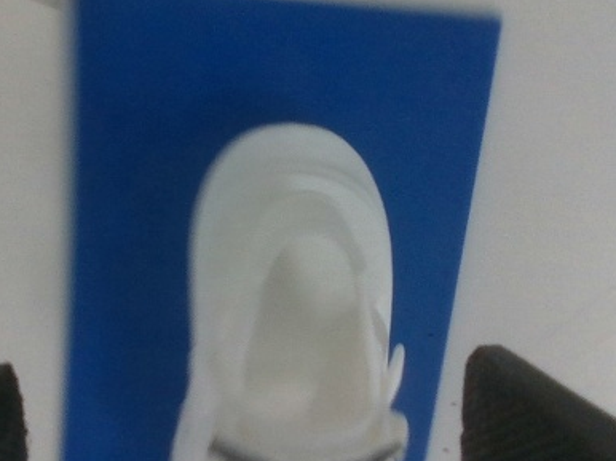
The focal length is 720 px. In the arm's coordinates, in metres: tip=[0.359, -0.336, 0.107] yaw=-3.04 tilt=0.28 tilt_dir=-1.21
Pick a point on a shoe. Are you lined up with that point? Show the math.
Shoe: pixel (313, 330)
Going straight down, the gripper lands at: (263, 317)
Offset right in the picture ≈ 0.013 m
Offset up in the picture ≈ -0.003 m
Picture right, in the arm's axes = (cos(yaw), sin(yaw)) = (cos(-3.04), sin(-3.04)) = (-0.995, -0.101)
Picture up, in the arm's axes = (-sin(yaw), cos(yaw)) = (0.101, -0.995)
Move = offset right × picture right + offset up × picture up = 0.013 × (-0.995, -0.101) + (-0.003) × (0.101, -0.995) = (-0.013, 0.002) m
New position = tip + move = (0.359, -0.336) + (-0.013, 0.002) = (0.346, -0.334) m
Distance to move = √((-0.013)² + 0.002²) = 0.013 m
Lined up (within 0.02 m)? 0.013 < 0.02, so yes
